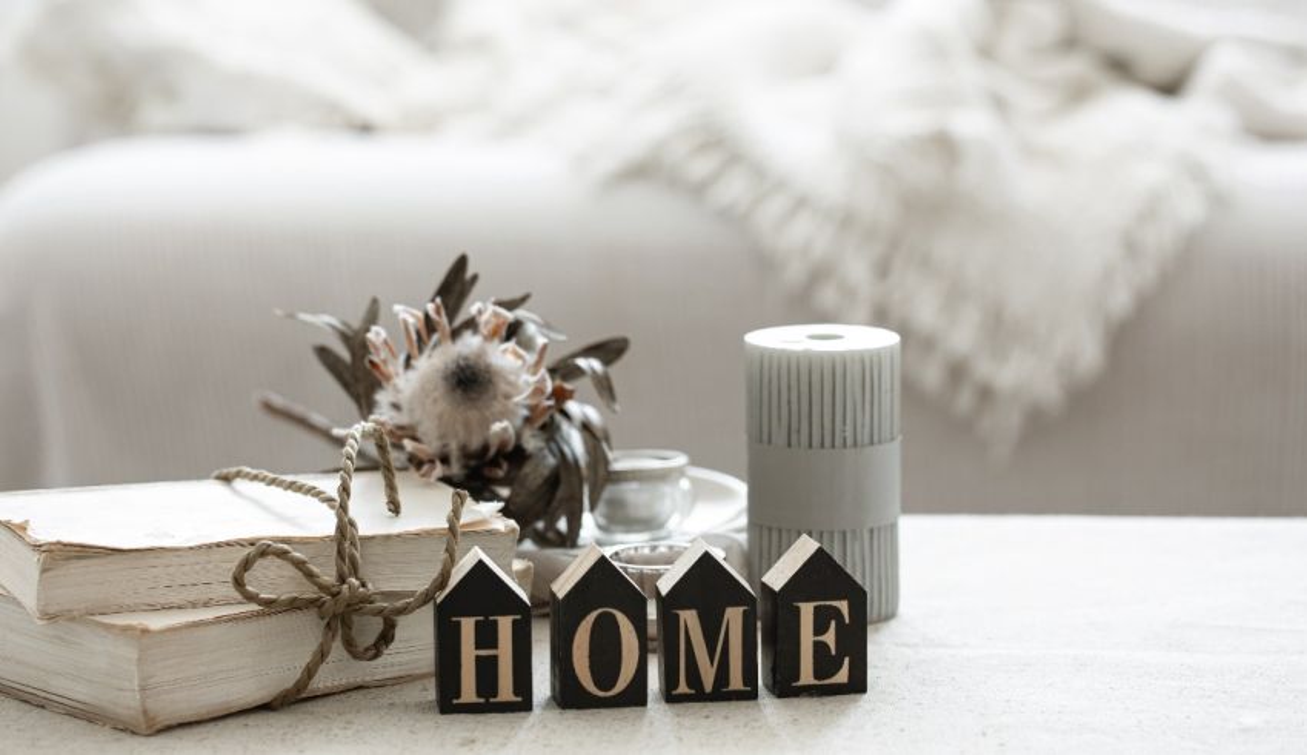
Could you estimate how far the knotted twine is from the camera?
A: 107.8 cm
B: 61.2 cm
C: 189.8 cm
A
What distance separates the dried flower bouquet from the camera?
A: 121.4 cm
B: 59.3 cm
C: 248.7 cm
A
I need to know which is nearer the camera, pixel <1027, 571> or the letter o block at <597, 635>.
A: pixel <1027, 571>
B: the letter o block at <597, 635>
B
Who is nearer to the camera, pixel <603, 494> or the house-shaped wooden block at <482, 640>?
A: pixel <603, 494>
B: the house-shaped wooden block at <482, 640>
B
At what distance from the camera does the black wooden letter block at <814, 625> appear?
A: 491.4 cm
B: 108.7 cm
C: 179.7 cm
D: 297.1 cm
B
Estimate depth: pixel <884, 369>.
A: 390.7 cm
B: 706.1 cm
C: 216.2 cm
D: 119.6 cm
D
